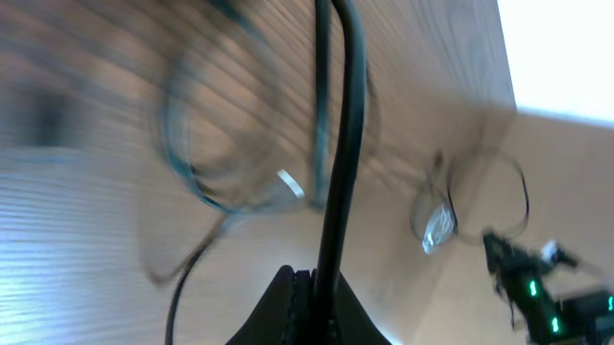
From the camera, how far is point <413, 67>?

38.6 centimeters

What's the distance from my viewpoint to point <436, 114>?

49.8 centimeters

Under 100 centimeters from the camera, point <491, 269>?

Yes

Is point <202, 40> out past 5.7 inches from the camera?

Yes

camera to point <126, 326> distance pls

21.1 centimeters

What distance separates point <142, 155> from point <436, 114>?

44.5 centimeters

